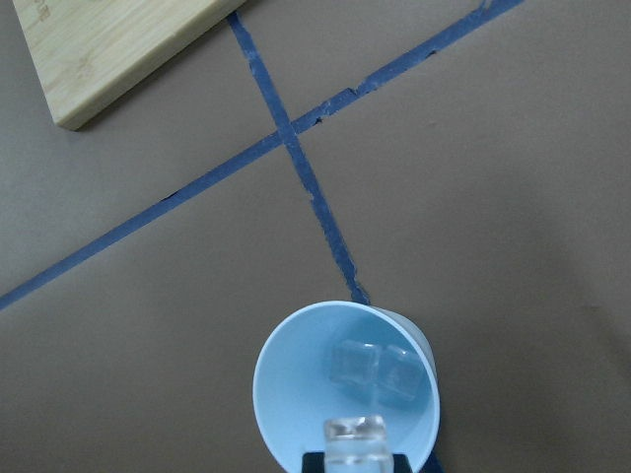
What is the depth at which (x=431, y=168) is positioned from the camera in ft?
0.844

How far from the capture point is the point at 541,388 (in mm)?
230

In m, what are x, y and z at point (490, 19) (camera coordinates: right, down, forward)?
(0.096, -0.120, 0.252)

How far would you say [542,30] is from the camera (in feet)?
0.796

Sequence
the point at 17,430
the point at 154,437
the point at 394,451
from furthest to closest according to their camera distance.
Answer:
the point at 17,430 > the point at 154,437 > the point at 394,451

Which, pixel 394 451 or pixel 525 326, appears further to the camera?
pixel 525 326

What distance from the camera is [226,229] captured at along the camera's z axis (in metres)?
0.300

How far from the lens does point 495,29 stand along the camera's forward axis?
25.1cm

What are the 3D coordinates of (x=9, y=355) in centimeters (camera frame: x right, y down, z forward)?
(-24.3, 9.5, 35.9)

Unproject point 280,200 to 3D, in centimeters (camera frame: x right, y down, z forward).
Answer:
(-2.3, -2.2, 28.8)

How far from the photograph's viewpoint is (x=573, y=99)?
0.235 metres

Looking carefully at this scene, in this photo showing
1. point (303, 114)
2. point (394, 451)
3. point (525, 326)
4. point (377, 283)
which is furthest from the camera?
point (303, 114)

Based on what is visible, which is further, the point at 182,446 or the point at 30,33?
the point at 30,33

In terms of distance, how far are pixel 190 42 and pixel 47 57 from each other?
12.1 centimetres

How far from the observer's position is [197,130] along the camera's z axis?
313mm

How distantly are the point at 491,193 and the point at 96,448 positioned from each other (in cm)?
31.5

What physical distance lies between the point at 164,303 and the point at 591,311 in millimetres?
256

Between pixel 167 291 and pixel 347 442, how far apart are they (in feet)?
0.665

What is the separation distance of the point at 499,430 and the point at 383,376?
6.4cm

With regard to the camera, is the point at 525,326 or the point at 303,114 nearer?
the point at 525,326

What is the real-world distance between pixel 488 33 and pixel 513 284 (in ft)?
0.453

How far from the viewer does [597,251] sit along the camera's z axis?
22.6cm

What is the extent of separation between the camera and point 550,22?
24.1cm
